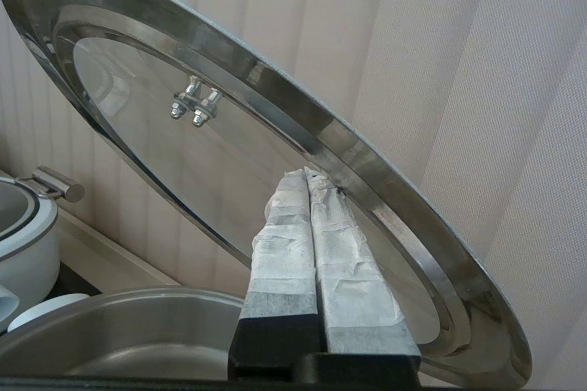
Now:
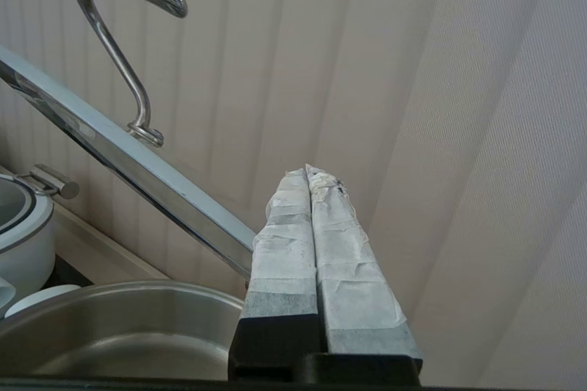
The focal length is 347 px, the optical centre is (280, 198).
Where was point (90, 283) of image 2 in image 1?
[98, 291]
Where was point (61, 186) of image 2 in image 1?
[65, 189]
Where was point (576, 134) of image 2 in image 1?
out of view
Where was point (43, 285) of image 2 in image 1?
[48, 294]
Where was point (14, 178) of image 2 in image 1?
[15, 181]
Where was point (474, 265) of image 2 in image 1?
[533, 264]
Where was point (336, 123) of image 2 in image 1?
[372, 113]
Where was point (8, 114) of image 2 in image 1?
[8, 116]
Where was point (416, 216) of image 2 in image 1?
[466, 212]
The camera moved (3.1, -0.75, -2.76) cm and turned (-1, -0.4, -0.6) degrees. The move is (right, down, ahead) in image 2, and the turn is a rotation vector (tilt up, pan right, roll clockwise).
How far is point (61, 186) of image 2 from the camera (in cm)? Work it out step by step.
Same point in image 1: (65, 189)
Lens distortion: small
Without the rotation = (65, 189) rotated by (1, 0.4, 0.6) degrees = (68, 181)
Parallax in x = 68 - 61 = 7 px, too small to triangulate
Estimated depth: about 57.8 cm
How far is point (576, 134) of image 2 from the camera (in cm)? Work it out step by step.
Same point in image 1: out of view, so can't triangulate
Estimated depth: about 23.1 cm
